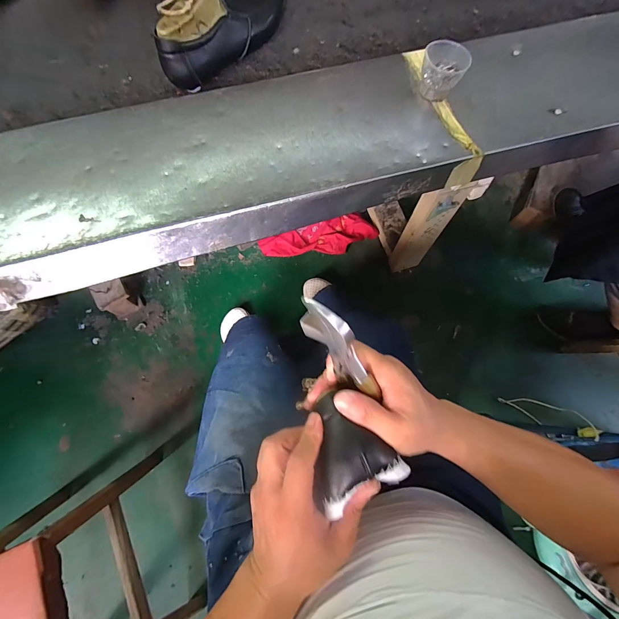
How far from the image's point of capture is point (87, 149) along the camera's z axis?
1.445ft

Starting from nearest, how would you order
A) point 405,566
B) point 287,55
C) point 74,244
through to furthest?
point 405,566 < point 74,244 < point 287,55

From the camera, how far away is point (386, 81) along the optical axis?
0.48m

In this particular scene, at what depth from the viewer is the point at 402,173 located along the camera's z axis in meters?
0.44

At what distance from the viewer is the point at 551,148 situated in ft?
2.36

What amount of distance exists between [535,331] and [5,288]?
4.377ft

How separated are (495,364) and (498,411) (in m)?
0.15

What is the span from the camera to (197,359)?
1038mm

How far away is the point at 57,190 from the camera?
0.42m

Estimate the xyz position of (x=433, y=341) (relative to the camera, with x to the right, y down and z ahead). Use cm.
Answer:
(42.6, 11.0, 108.7)

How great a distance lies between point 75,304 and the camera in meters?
1.10

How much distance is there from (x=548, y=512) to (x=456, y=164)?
41.6 centimetres

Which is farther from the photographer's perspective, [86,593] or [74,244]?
[86,593]

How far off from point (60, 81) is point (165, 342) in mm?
721

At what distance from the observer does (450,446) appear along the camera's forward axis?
28.7 cm

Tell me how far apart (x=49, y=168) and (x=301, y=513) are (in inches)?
20.63

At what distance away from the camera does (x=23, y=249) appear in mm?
400

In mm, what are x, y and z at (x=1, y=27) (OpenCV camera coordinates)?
(-572, -525, 590)

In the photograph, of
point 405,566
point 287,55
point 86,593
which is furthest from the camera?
point 86,593

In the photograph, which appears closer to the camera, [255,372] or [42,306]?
[255,372]

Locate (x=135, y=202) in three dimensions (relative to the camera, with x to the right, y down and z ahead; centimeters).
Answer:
(-22.6, -13.9, 41.2)

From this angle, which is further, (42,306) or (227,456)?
(42,306)

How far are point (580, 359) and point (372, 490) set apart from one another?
113.1cm
